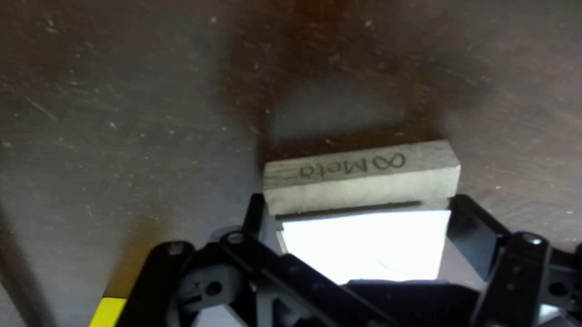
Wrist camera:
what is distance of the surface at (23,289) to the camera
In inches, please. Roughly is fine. 9
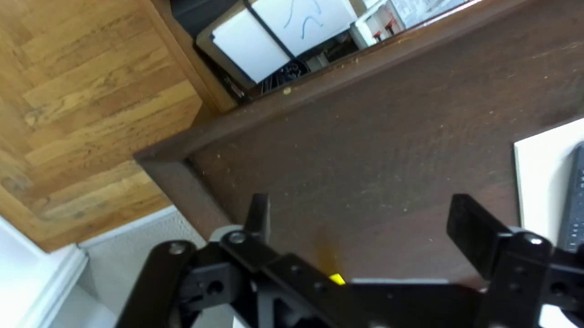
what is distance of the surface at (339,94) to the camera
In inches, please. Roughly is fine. 12
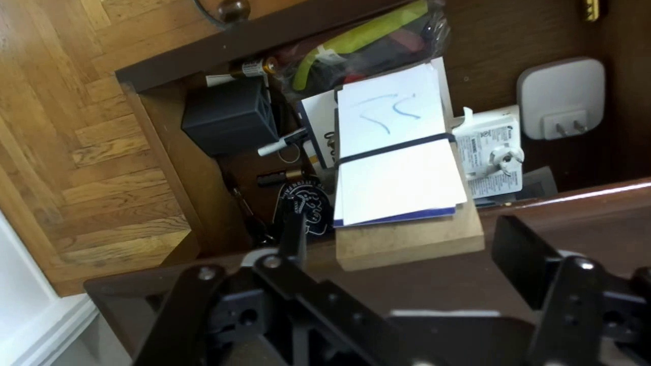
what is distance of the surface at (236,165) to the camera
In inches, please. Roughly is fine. 15
